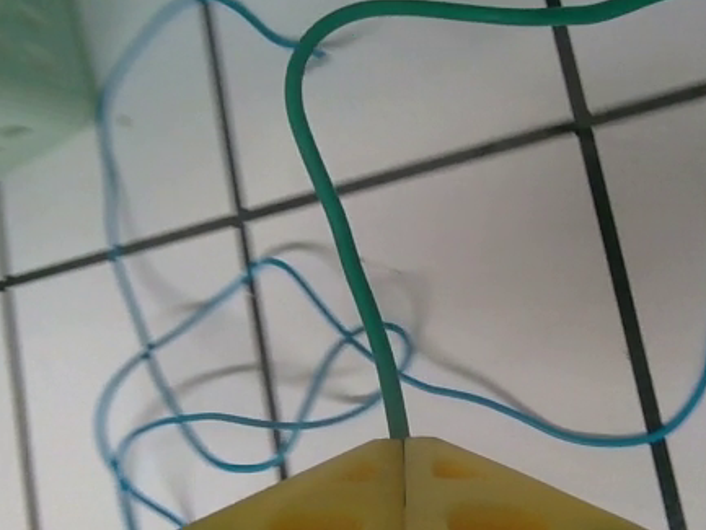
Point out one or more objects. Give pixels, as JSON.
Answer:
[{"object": "green cable", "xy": [489, 13]}]

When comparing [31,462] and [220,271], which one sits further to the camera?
[31,462]

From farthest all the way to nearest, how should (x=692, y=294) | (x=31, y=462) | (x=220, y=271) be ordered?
(x=31, y=462)
(x=220, y=271)
(x=692, y=294)

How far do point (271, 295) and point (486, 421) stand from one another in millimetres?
70

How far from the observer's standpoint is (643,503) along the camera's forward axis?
14.6 centimetres

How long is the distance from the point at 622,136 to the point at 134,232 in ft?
0.484

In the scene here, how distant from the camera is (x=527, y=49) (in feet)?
0.516

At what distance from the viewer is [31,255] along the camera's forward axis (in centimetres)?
22.7

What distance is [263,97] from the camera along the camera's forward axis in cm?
18.9

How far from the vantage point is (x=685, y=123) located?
142 mm

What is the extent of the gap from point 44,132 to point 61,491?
11.7 centimetres

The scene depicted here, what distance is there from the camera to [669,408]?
5.66 inches

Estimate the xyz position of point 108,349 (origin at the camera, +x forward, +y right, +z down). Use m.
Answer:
(0.212, -0.078, 0.027)

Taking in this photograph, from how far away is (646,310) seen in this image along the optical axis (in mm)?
146

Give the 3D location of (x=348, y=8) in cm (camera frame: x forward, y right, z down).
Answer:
(17.4, -0.1, -7.0)

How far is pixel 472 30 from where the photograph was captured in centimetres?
16.3

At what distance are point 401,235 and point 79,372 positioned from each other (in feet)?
0.396

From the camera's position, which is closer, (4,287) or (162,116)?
(162,116)
